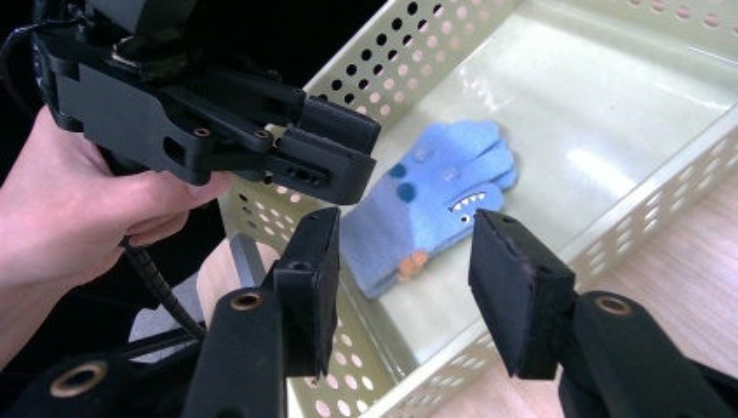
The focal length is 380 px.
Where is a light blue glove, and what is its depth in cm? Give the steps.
Position in the image: (449, 178)
Opposite edges: (349, 266), (498, 137)
Size in pixels = √((498 − 349)² + (266 − 137)²) = 197 px
Real size ≈ 13.1 cm
Distance = focal length × real size / size in pixels = 380 × 13.1 / 197 = 25.3 cm
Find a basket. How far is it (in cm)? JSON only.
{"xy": [601, 77], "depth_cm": 24.2}
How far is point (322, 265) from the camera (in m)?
0.07
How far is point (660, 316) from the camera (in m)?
0.18
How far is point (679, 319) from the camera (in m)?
0.17
